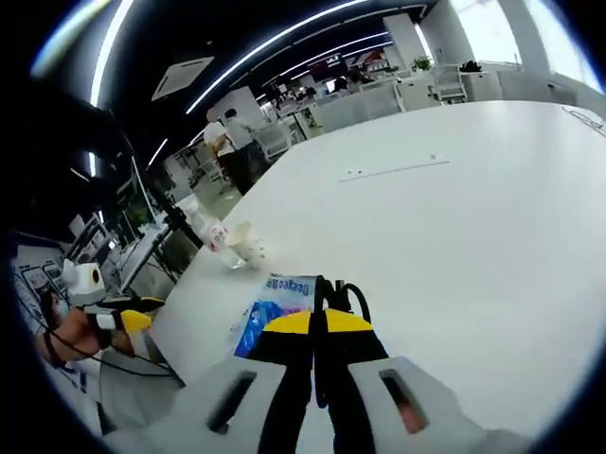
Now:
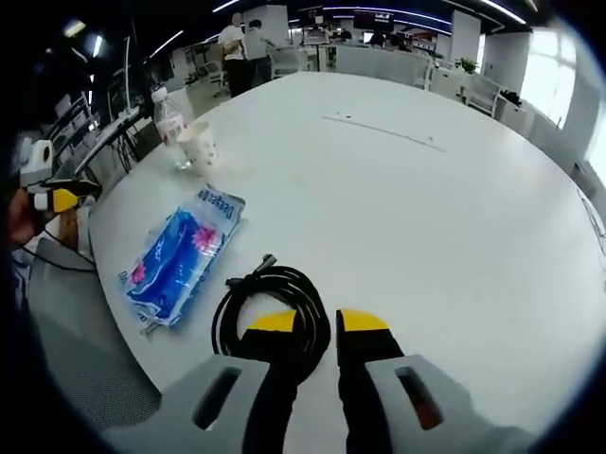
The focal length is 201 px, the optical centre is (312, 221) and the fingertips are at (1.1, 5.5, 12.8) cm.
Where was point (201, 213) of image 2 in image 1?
[281, 299]
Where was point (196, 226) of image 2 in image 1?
[280, 310]
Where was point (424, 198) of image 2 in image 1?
[451, 210]
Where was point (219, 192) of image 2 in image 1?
[287, 277]
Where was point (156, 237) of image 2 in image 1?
[241, 332]
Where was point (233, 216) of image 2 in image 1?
[310, 292]
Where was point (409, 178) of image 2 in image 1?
[432, 200]
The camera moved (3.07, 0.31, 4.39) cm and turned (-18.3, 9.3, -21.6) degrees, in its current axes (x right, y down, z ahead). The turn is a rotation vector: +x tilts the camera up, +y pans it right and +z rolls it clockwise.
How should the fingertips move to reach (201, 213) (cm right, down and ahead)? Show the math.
Same point in image 1: (281, 299)
Lens distortion: too large to triangulate
Depth ≈ 24.3 cm
Right of the camera ≈ -15.1 cm
Down from the camera ≈ -1.1 cm
Offset = (right, down, depth) - fingertips = (-15.1, -1.1, 24.3) - (1.1, 5.5, 12.8) = (-16.2, -6.6, 11.5) cm
Between the fingers? no
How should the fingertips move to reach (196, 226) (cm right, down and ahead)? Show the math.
Same point in image 1: (280, 310)
Lens distortion: too large to triangulate
Depth ≈ 20.9 cm
Right of the camera ≈ -13.7 cm
Down from the camera ≈ 0.6 cm
Offset = (right, down, depth) - fingertips = (-13.7, 0.6, 20.9) - (1.1, 5.5, 12.8) = (-14.8, -4.9, 8.1) cm
Between the fingers? no
